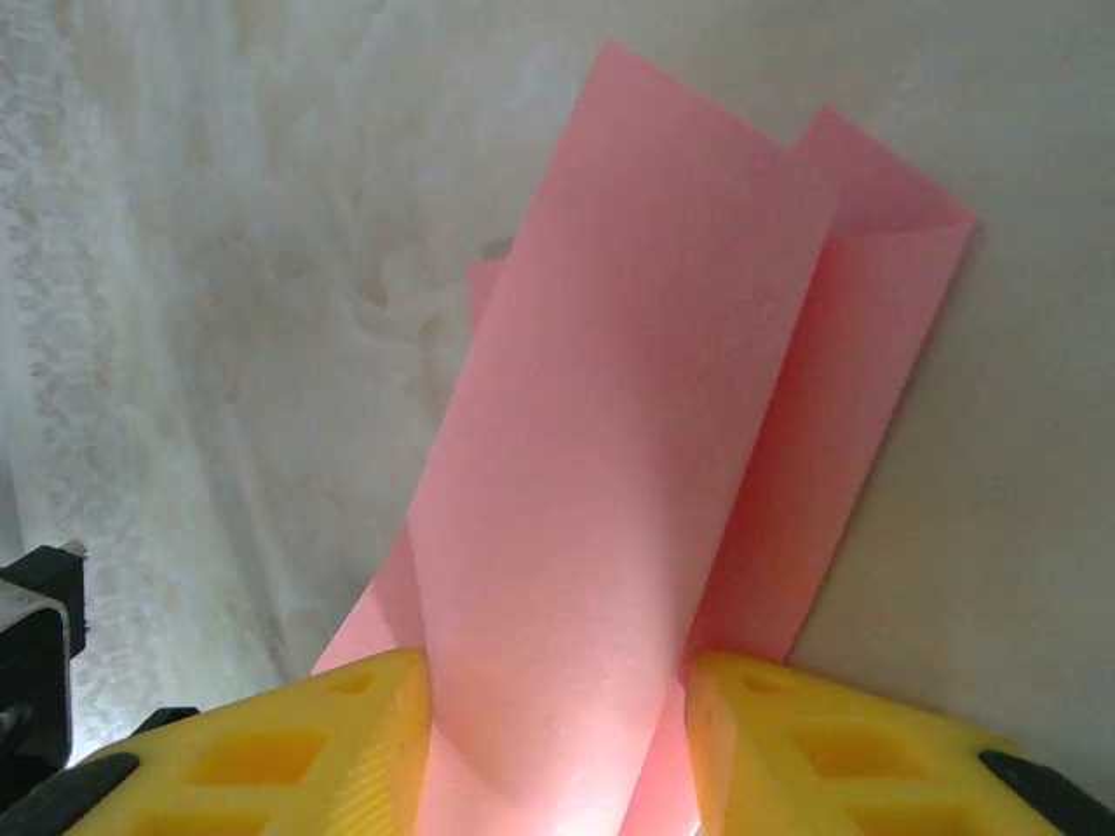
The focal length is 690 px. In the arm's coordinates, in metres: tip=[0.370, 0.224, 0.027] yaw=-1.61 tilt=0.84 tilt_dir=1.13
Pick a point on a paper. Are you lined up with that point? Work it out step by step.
Paper: at (610, 436)
Spot straight below the gripper: (562, 684)
Offset right in the picture: about 0.003 m
Offset up in the picture: about 0.034 m
Picture right, in the arm's axes = (cos(yaw), sin(yaw)) = (cos(-1.61), sin(-1.61)) = (-0.039, -0.999)
Picture up, in the arm's axes = (-sin(yaw), cos(yaw)) = (0.999, -0.039)
Move = offset right * picture right + offset up * picture up = 0.003 * (-0.039, -0.999) + 0.034 * (0.999, -0.039) = (0.034, -0.004) m
Target = tip + move = (0.370, 0.224) + (0.034, -0.004) = (0.404, 0.220) m
Length of the move = sqrt(0.034^2 + (-0.004)^2) = 0.034 m
Lined up (within 0.02 m)? 0.034 >= 0.02, so no
